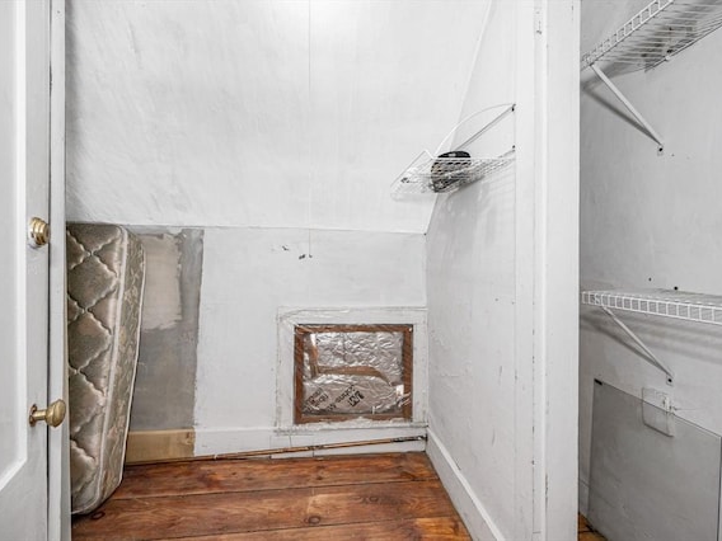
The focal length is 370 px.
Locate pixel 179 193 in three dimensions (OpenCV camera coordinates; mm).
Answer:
(-779, -332, 1598)

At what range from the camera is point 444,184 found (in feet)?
4.44

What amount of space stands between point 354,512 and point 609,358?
109cm

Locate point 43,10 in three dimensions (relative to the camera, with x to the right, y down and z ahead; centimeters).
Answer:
(-67, -55, 79)

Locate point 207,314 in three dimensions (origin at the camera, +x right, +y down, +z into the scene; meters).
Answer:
(-0.71, 0.20, 1.73)

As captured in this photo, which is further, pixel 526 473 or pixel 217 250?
pixel 217 250

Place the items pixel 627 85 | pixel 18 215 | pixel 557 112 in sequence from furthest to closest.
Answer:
pixel 627 85 > pixel 557 112 > pixel 18 215

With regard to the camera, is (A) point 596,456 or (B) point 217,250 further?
(B) point 217,250

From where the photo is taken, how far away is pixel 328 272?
1.79 metres

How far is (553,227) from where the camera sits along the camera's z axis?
0.88m

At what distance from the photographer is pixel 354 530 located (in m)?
1.28

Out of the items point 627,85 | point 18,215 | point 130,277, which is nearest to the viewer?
point 18,215

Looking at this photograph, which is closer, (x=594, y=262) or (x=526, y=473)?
(x=526, y=473)

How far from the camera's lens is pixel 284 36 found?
3.91ft

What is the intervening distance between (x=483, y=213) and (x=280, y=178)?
0.86 meters

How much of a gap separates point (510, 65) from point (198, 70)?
3.29 ft

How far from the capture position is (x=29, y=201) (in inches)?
27.9

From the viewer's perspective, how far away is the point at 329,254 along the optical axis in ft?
5.85

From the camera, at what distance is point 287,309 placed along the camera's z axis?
1.76 metres

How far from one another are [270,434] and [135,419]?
0.61 m

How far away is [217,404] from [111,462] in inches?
17.0

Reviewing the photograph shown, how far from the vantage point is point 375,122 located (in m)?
1.40

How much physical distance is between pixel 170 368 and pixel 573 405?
1.62 meters
